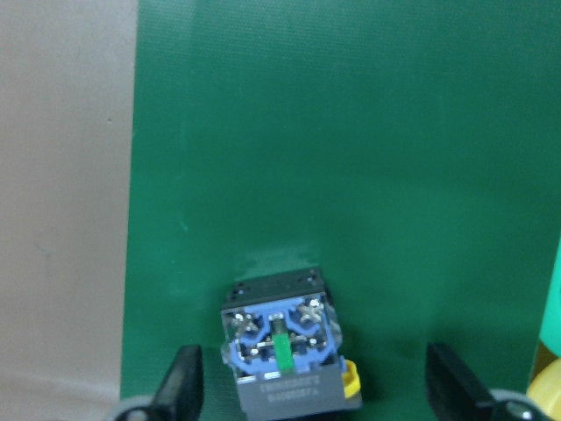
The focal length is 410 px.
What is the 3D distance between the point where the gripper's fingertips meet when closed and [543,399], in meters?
0.12

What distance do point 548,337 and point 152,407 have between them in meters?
0.17

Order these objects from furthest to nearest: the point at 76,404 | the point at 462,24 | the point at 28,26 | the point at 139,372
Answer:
the point at 76,404
the point at 28,26
the point at 139,372
the point at 462,24

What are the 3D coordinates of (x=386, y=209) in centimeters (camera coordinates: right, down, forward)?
(3.4, 0.0, 13.7)

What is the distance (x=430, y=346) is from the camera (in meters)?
0.14

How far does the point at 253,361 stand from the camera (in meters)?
0.13

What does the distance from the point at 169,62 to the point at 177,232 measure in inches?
2.26

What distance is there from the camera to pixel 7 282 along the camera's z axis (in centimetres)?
23.0

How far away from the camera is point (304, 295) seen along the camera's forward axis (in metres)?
0.13

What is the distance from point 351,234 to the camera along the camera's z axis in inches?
5.49

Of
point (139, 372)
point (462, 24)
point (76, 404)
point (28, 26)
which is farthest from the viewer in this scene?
point (76, 404)

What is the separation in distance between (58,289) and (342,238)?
17.6 cm

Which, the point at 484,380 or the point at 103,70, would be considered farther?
the point at 103,70

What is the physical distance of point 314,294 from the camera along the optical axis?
0.13 m

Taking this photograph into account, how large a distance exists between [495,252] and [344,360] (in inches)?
2.48

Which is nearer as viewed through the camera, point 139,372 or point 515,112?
point 515,112

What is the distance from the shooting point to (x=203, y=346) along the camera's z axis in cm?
14.9

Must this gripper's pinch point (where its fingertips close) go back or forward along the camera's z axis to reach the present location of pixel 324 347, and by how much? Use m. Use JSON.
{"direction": "back", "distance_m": 0.034}

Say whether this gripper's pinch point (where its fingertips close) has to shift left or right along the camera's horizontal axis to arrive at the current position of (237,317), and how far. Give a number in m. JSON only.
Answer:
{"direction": "left", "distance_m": 0.026}

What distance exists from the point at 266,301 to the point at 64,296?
0.16m

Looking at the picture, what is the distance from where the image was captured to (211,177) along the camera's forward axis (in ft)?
0.46

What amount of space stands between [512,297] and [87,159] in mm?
207

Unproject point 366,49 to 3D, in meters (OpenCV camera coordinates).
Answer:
(0.026, -0.051, 0.129)

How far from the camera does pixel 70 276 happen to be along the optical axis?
0.23 m

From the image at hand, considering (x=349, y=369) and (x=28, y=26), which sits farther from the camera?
(x=28, y=26)

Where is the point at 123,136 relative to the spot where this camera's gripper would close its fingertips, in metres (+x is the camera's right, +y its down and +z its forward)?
(-0.096, -0.097, 0.052)

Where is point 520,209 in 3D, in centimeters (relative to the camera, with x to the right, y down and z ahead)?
(7.8, 0.0, 13.5)
